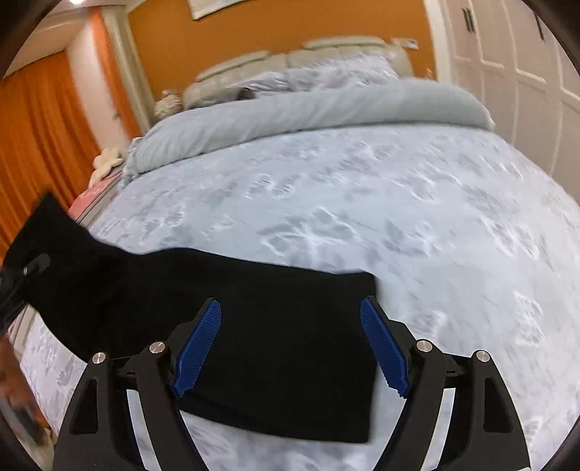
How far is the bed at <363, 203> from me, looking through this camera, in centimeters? The bed at <363, 203> sits about 35.7cm away.
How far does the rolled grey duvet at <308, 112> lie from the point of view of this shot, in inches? 27.7in or so.
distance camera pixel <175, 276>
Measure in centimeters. 29.6cm, roughly.
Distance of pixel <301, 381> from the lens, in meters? Close to 0.176m.
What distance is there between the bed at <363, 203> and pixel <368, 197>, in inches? 0.9in or so.
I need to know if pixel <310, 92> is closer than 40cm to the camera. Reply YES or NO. NO
